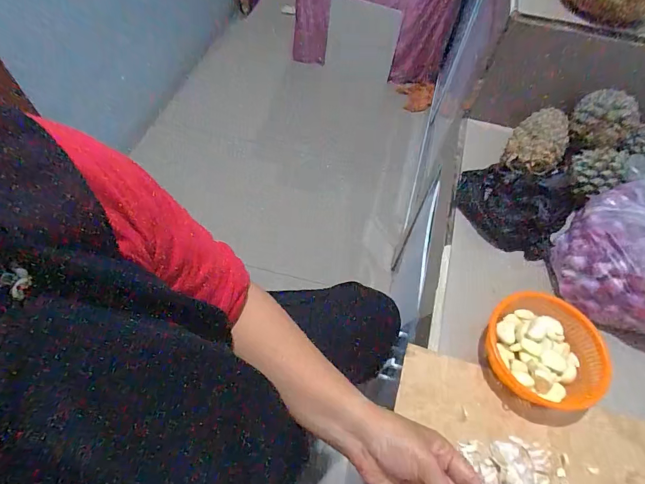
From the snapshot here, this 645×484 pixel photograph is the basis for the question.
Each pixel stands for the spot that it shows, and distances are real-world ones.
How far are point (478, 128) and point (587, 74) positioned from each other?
0.193m

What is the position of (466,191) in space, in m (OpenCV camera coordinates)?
(0.238, -0.083, 0.608)

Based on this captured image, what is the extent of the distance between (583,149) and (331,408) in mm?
557

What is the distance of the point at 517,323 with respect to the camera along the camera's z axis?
0.482 meters

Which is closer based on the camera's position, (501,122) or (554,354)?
(554,354)

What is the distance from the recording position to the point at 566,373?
1.485ft

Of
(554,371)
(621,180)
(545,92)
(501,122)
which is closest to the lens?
(554,371)

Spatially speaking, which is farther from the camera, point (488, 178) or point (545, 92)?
point (545, 92)

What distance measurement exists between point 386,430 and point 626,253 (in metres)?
0.374

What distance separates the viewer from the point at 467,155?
82.6 centimetres

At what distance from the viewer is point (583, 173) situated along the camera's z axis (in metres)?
0.573

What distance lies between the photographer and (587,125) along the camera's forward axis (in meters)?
0.583

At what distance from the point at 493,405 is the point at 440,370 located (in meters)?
0.069

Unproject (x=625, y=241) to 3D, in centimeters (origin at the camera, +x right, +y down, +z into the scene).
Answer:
(37.8, 0.0, 45.9)

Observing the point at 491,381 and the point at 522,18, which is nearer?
the point at 491,381

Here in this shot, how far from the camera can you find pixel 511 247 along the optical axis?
570 millimetres

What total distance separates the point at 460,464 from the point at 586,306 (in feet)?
0.968

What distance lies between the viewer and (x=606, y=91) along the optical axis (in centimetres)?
58.7

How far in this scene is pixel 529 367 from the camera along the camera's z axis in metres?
0.436

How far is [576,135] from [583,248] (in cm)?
21.0

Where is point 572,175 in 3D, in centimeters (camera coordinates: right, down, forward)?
(39.2, -10.5, 57.7)

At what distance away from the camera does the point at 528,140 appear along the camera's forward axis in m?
0.592

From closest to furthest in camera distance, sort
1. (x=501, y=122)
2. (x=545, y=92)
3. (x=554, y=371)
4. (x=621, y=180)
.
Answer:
(x=554, y=371) < (x=621, y=180) < (x=545, y=92) < (x=501, y=122)
